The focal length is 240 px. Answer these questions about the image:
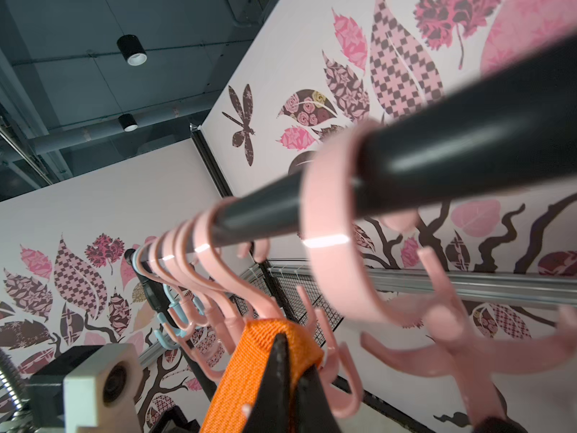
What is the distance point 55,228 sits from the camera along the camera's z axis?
62.8 cm

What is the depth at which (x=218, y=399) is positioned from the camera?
0.386 ft

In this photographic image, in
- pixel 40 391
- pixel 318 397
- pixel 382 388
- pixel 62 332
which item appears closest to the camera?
pixel 318 397

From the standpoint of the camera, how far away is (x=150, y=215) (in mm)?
750

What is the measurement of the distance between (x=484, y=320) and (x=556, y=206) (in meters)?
0.228

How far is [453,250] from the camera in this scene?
412mm

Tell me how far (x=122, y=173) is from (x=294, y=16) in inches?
24.69

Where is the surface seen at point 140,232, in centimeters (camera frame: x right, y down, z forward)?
(-44.2, 4.3, 72.9)

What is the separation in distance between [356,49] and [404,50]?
7.2cm

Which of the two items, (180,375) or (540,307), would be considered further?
(180,375)

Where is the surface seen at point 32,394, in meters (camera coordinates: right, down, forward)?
(-0.155, 0.100, 0.152)

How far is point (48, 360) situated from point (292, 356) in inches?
32.24

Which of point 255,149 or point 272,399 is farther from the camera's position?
point 255,149

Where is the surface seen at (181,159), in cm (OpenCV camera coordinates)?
(-36.3, -18.2, 82.2)

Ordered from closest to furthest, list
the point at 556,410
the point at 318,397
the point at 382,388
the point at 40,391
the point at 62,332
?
1. the point at 318,397
2. the point at 40,391
3. the point at 556,410
4. the point at 62,332
5. the point at 382,388

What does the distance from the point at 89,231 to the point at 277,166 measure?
1.757 feet

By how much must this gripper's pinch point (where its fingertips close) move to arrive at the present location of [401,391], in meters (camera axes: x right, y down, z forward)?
(0.306, 0.394, 0.572)

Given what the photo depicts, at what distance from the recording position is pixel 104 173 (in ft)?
2.279

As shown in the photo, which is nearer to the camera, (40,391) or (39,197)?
(40,391)

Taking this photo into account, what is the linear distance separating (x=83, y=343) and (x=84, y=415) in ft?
2.189

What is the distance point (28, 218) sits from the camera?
603mm

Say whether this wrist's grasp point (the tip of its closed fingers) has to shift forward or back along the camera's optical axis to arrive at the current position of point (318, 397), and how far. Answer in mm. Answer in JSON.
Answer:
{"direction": "back", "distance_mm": 32}

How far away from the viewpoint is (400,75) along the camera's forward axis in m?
0.336

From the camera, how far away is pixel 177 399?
0.738m

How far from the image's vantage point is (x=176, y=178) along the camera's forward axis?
2.645ft

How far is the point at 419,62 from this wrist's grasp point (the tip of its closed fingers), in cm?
36.6

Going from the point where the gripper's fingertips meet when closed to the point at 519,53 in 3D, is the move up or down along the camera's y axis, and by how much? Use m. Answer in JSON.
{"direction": "up", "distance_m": 0.209}
